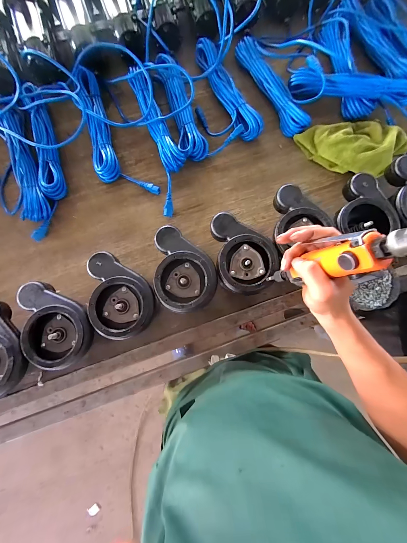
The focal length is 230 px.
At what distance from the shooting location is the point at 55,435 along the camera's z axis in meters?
1.31

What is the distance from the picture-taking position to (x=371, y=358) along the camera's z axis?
288 mm

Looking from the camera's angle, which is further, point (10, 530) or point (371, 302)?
point (10, 530)

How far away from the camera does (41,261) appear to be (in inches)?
25.41

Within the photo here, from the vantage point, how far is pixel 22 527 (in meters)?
1.23

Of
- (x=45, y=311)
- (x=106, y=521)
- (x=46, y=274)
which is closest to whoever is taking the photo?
(x=45, y=311)

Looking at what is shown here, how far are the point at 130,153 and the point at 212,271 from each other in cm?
49.3

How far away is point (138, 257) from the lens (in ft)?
2.04

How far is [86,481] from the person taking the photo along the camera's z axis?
1292 millimetres

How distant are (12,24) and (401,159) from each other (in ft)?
3.70

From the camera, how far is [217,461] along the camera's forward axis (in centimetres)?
27.3

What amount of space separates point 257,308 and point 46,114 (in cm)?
81.7

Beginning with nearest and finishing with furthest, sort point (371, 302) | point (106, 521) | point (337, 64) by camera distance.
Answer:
point (371, 302)
point (337, 64)
point (106, 521)

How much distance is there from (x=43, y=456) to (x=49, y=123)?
5.523 feet

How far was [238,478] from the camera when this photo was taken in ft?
0.80

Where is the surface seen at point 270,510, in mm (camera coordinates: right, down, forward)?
(60, 213, 204)

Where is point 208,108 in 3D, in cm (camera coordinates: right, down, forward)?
(1.5, -52.3, 73.3)

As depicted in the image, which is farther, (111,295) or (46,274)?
(46,274)

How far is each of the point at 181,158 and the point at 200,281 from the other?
0.38 metres

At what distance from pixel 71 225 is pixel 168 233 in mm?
374

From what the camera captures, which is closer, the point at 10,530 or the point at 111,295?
the point at 111,295

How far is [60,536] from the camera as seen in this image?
1226 millimetres

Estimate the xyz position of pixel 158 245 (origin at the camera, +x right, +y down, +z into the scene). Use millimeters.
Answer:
(-87, -50, 443)
